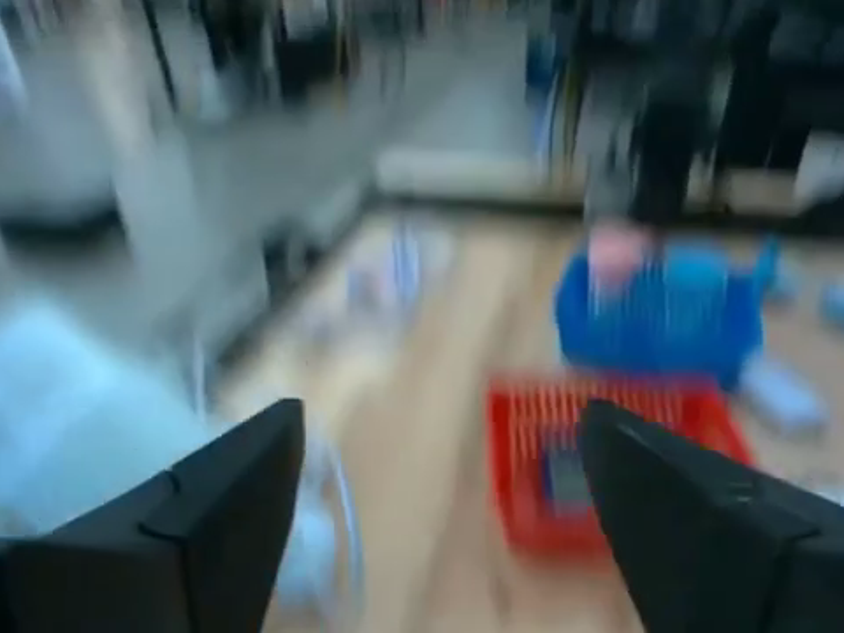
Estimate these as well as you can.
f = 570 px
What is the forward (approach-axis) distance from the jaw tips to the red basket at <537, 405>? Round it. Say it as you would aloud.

twenty-six centimetres

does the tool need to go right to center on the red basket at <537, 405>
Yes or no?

yes

